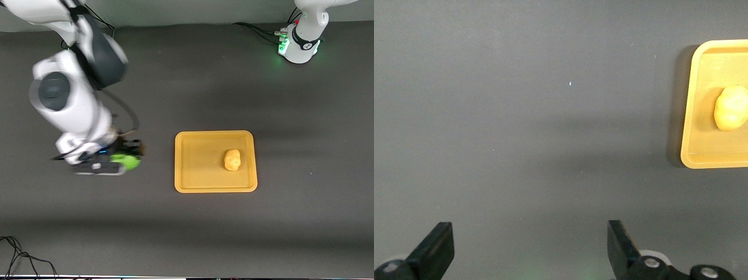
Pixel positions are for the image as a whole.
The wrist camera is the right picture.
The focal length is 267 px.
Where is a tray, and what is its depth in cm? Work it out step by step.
Location: (691, 107)
Opposite edges: (722, 40), (722, 167)
Size in pixels = 167 − 40 = 127 px
Physical size ≈ 26.8 cm
Depth = focal length × physical size / size in pixels = 267 × 26.8 / 127 = 56.3 cm
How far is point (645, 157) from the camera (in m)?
0.599
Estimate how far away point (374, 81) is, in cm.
54.3
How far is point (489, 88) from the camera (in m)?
0.551
